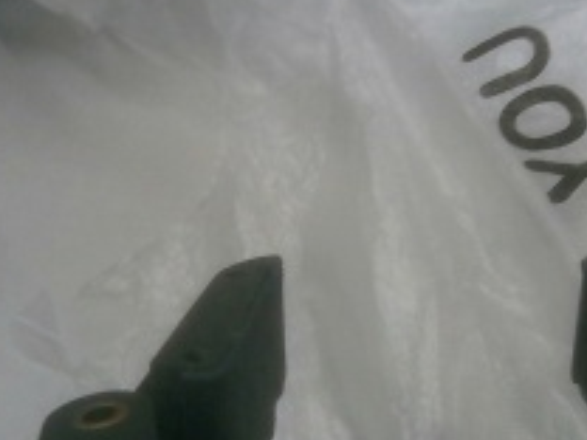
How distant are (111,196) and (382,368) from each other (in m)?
0.11

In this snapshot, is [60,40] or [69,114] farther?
[60,40]

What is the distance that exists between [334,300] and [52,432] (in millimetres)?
118

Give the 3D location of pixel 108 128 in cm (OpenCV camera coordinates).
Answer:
(-6.6, -3.3, 23.7)

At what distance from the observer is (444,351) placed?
16.2 centimetres

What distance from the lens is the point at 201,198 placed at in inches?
8.26

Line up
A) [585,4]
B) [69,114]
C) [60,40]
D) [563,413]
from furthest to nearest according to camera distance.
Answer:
[60,40] → [69,114] → [585,4] → [563,413]

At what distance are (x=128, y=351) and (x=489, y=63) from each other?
15.3 cm

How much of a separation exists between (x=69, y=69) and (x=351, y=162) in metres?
0.13

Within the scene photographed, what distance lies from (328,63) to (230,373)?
190 millimetres

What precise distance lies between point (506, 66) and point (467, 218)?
62mm

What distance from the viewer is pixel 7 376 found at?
7.07 inches

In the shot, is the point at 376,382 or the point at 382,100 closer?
the point at 376,382

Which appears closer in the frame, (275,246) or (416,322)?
(416,322)

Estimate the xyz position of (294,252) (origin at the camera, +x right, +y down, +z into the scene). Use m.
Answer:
(0.001, 0.010, 0.191)

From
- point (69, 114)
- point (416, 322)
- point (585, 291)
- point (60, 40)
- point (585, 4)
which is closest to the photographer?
point (585, 291)

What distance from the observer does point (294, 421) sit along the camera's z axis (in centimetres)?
15.8

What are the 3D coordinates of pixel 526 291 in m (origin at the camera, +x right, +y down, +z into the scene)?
(0.067, 0.021, 0.168)

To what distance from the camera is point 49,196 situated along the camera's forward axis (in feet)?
0.72

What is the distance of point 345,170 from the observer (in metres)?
0.21

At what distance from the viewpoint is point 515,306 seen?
16.7 centimetres

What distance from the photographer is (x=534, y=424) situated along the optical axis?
14.6 cm

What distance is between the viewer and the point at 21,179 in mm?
227
